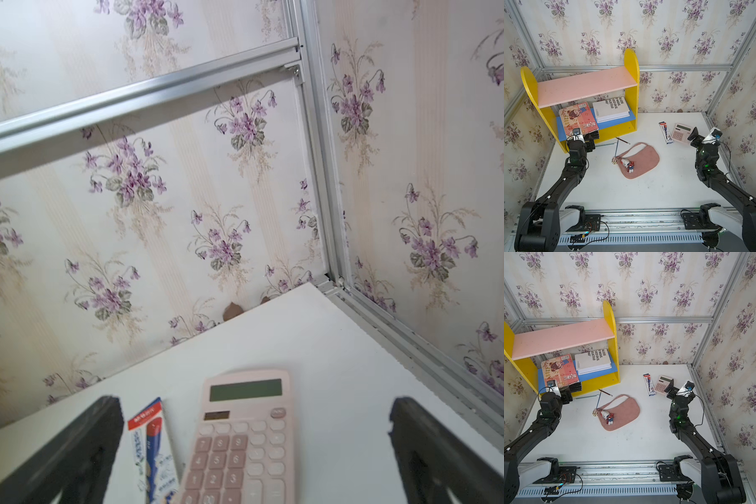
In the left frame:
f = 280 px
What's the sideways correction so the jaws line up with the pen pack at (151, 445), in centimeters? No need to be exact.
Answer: My estimate is 12 cm to the left.
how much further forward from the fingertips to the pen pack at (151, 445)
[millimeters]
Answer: Around 148 mm to go.
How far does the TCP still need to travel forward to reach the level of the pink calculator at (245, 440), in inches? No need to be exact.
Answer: Roughly 5 in.
